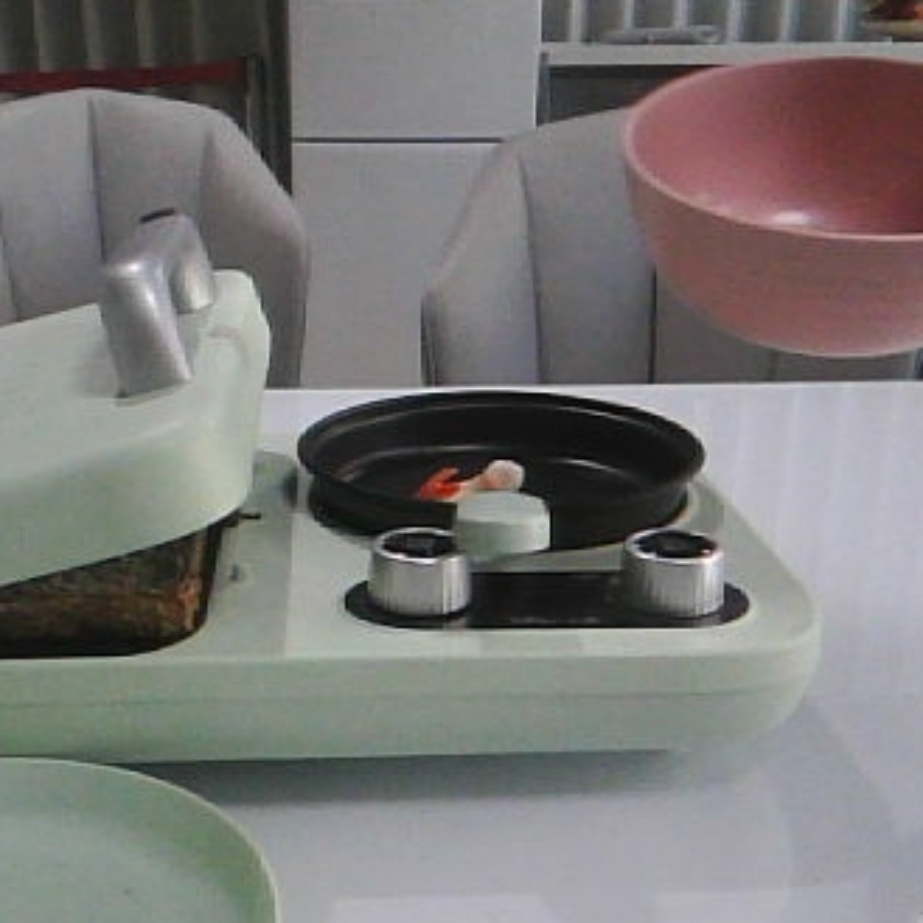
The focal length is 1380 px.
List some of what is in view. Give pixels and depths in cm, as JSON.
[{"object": "green breakfast maker lid", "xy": [26, 461], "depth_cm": 40.6}]
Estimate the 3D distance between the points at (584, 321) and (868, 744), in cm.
97.6
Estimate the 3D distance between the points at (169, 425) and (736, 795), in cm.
22.3
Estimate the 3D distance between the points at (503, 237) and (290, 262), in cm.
43.7
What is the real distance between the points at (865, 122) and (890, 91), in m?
0.013
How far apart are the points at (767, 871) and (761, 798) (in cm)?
4.3
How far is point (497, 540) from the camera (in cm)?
41.2
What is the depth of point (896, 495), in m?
0.758
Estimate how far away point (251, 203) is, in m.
1.751
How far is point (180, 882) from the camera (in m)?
0.406
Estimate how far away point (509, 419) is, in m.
0.638
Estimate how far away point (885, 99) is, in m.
0.464
